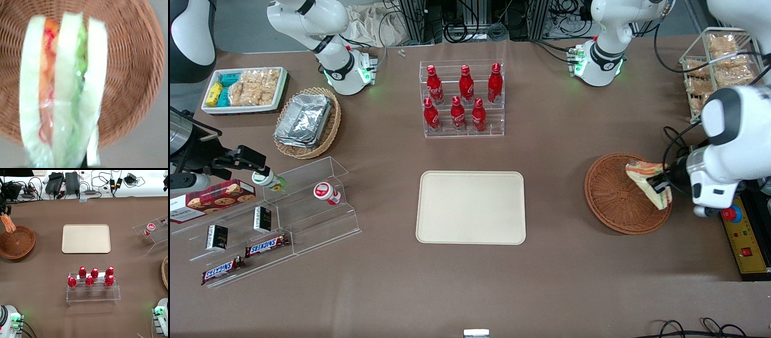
How far off is the spot at pixel (49, 142) from whoever took this picture? In millimetres, please.

~125mm

What distance separates the sandwich at (61, 103) from the camera? In millimetres, please.

~132mm

How far away does the spot at pixel (69, 74) sit from the point where this was shot? In millimetres, please.

~137mm

The spot at pixel (129, 161) is how far from the camera? In millimetres, please.

~479mm

From the camera, how far is the spot at pixel (24, 141)? In millimetres, please.

~126mm

which one is more distant the spot at pixel (58, 136) or the spot at pixel (155, 126)

The spot at pixel (155, 126)

Please report the distance between the lens and the spot at pixel (122, 75). In millimetres, please.

~398mm

